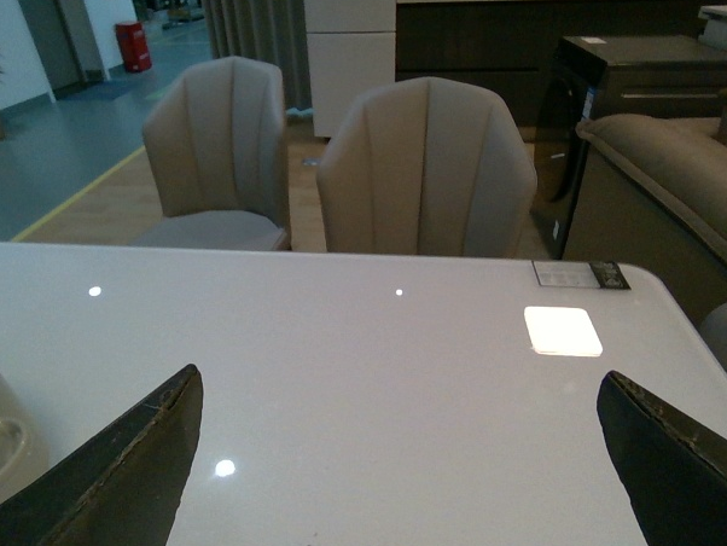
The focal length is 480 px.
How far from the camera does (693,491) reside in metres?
0.075

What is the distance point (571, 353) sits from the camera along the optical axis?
0.627 m

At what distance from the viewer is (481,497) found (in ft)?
1.495

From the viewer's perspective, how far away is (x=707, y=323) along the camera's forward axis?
62.1cm

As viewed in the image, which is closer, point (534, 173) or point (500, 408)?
point (500, 408)

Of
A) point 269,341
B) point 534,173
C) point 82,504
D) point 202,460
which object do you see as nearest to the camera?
point 82,504

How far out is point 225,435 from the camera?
20.32 inches

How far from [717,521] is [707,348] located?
690 millimetres

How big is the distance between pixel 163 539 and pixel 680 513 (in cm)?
8.8

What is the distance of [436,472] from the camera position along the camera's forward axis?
1.570ft

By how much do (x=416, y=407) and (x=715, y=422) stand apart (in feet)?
1.096

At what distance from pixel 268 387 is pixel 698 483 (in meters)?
0.540

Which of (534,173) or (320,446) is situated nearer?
(320,446)

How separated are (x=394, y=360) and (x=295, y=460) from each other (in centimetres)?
18.6

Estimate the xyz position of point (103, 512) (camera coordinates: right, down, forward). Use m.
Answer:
(-0.037, 0.034, 0.067)

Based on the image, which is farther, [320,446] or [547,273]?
[547,273]

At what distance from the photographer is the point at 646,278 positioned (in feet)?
2.543

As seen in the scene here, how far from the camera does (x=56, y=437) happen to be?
508mm

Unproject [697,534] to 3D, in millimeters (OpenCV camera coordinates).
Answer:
(52, 41, 75)

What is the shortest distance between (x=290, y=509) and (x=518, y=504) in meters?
0.215

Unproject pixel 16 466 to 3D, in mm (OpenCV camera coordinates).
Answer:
(-268, 150, 364)

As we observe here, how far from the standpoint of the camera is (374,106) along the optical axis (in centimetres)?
99.3

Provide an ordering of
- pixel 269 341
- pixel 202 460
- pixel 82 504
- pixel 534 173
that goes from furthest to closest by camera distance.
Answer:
pixel 534 173, pixel 269 341, pixel 202 460, pixel 82 504
